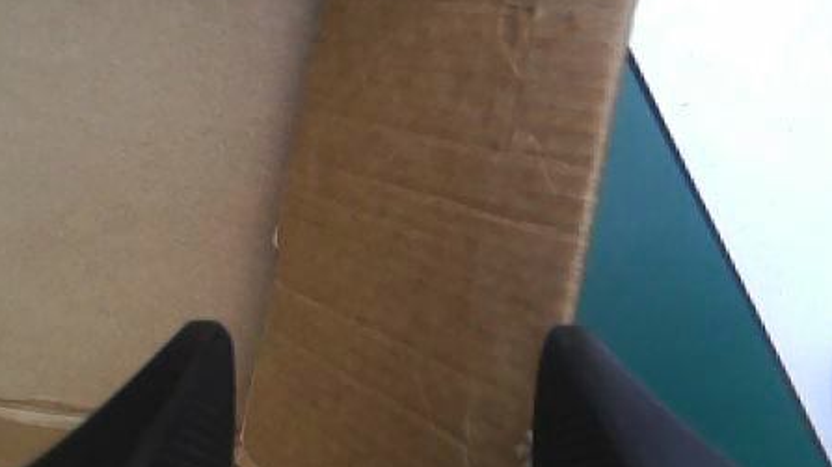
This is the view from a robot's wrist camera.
What depth would a depth sensor at the camera report for the box at pixel 45,80 in m? About 0.27 m.
how far left-right is the box at pixel 45,80 relative to the hand
Report lengths in m. Left: 0.10 m.
